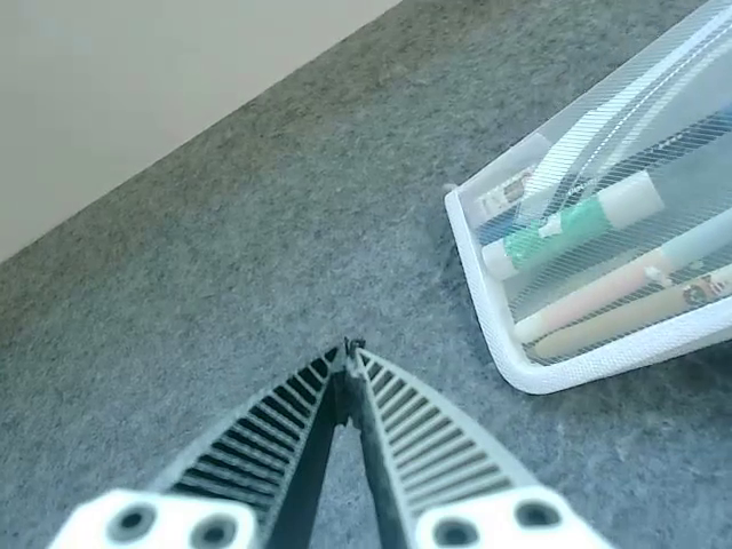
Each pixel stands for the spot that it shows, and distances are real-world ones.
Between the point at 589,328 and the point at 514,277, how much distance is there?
45 millimetres

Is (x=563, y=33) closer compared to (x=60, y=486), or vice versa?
(x=60, y=486)

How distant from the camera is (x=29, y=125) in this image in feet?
1.495

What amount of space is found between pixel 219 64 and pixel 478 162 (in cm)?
27.3

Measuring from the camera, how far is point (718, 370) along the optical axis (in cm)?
21.0

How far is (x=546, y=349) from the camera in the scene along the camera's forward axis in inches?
9.24

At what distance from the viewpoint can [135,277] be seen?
40.4cm

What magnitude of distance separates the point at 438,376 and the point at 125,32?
1.255 ft

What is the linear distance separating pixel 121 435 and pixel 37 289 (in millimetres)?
207

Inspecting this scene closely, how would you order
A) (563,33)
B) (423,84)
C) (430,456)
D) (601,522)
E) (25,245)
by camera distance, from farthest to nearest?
1. (25,245)
2. (423,84)
3. (563,33)
4. (601,522)
5. (430,456)

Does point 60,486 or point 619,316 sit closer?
point 619,316

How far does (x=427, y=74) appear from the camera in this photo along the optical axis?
38.8cm

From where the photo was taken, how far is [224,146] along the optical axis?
450mm

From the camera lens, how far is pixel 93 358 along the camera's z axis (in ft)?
1.228

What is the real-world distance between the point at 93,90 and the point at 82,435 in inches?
11.49

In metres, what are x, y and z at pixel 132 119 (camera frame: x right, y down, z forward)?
(-0.212, -0.141, 0.474)

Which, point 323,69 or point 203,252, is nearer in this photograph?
point 203,252

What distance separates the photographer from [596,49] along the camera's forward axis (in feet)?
1.087

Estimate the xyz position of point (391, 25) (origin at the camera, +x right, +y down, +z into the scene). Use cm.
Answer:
(2.3, -21.3, 44.4)

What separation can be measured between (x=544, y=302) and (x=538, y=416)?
0.053 meters

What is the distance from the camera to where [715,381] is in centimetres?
20.9

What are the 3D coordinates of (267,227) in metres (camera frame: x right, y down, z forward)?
(-0.070, -0.034, 0.371)

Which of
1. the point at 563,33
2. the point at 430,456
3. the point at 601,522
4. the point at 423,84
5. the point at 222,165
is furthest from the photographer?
the point at 222,165
